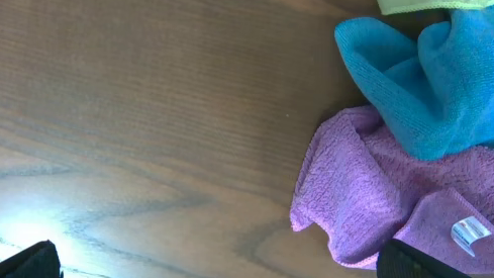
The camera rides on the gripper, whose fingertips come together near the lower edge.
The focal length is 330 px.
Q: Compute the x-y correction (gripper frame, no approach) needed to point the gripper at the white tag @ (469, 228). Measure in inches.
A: Move 8.6 inches to the right and 4.3 inches down.
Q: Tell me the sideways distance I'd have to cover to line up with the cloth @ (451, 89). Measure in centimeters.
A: Looks like 16.9 centimeters to the right.
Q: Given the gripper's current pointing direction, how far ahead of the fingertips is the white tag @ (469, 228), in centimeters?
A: About 15.2 centimeters.
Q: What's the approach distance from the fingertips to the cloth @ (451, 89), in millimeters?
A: 157 millimeters forward.
